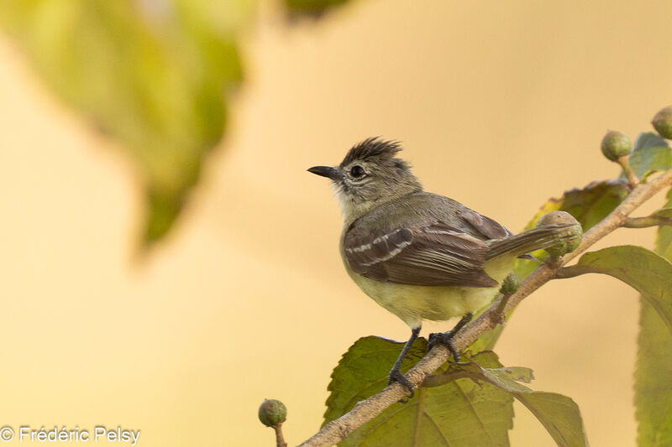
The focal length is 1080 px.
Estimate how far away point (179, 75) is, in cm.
26.4
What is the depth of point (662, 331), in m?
0.313
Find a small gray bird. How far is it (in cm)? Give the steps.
Pixel: (422, 243)
Opposite edges: (311, 168), (492, 298)
Size in pixels = √((492 - 311)² + (298 - 168)²) = 223 px
Physical size ≈ 8.0 cm
Depth = focal length × physical size / size in pixels = 1080 × 8.0 / 223 = 38.7 cm
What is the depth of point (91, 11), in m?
0.262
